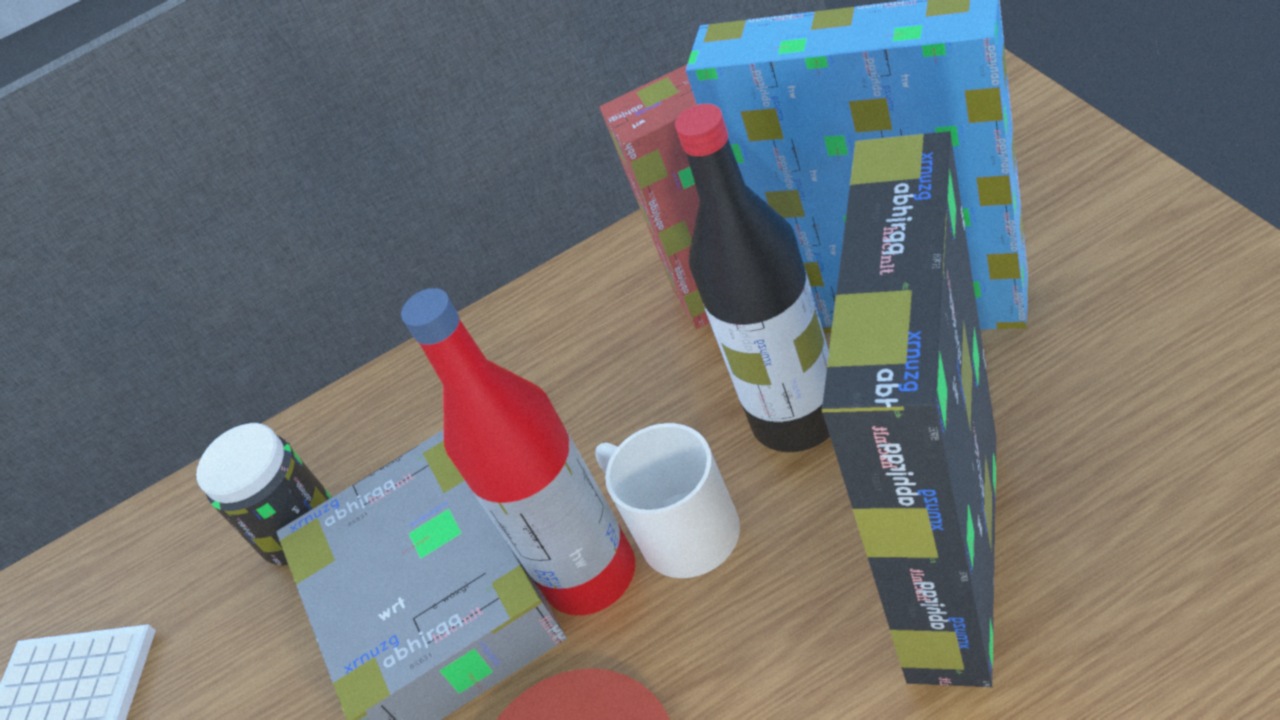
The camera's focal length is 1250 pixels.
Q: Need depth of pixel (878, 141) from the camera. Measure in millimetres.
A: 724
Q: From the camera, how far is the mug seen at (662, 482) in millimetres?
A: 956
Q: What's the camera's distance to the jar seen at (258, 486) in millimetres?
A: 977
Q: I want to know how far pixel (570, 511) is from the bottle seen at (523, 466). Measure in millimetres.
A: 65
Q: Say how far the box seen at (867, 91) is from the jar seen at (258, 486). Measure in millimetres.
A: 548
